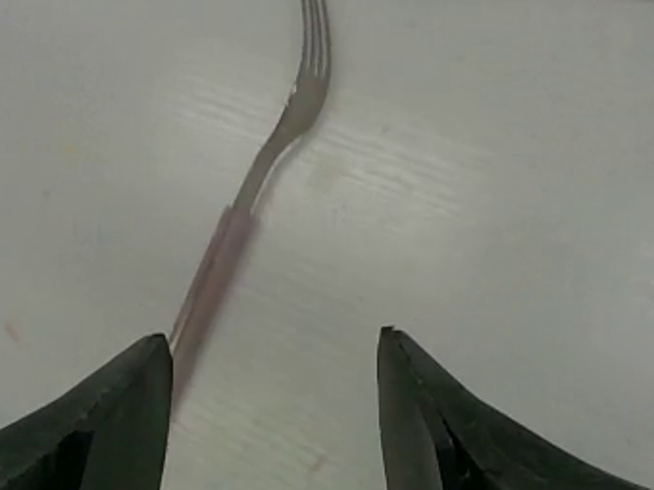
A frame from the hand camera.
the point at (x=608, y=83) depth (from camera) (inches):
11.1
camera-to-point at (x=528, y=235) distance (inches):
11.2
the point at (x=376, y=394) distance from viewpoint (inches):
11.5
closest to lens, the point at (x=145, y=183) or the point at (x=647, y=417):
point at (x=647, y=417)
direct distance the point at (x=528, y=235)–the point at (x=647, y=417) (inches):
3.0
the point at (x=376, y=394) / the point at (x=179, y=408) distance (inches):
3.2
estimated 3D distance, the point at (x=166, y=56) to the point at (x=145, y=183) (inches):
2.2
